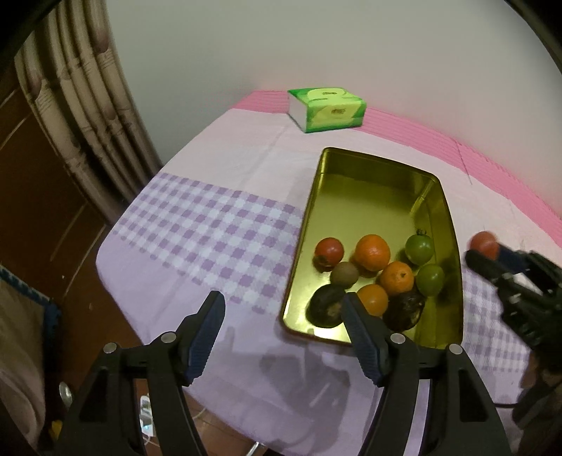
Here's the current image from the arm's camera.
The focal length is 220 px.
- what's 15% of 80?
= 15% of 80 is 12.
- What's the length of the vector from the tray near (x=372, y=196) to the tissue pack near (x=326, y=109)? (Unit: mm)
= 189
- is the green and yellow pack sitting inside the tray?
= no, it's outside it
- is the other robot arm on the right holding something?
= yes
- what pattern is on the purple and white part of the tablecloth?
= gingham check
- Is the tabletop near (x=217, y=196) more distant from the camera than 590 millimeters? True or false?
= False.
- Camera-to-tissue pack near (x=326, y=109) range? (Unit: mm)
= 334
